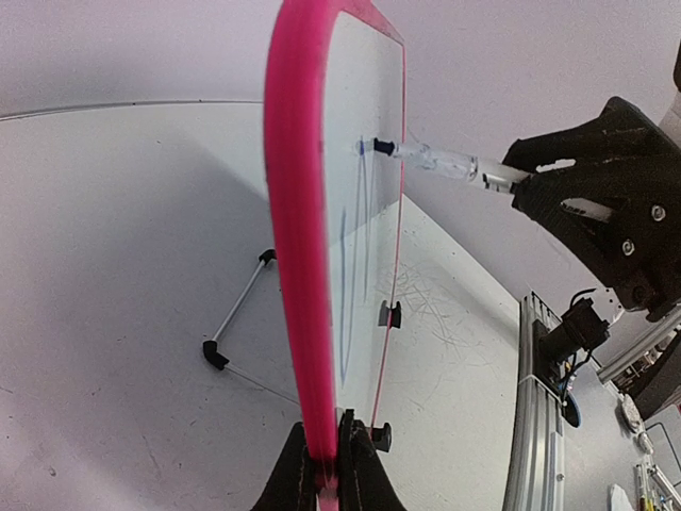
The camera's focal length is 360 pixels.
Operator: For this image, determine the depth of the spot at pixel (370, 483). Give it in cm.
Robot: 6.3 cm.
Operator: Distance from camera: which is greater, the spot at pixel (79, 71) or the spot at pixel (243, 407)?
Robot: The spot at pixel (79, 71).
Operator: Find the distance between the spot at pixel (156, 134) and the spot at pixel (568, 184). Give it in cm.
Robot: 48.0 cm.
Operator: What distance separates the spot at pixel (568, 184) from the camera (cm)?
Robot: 10.5 cm.
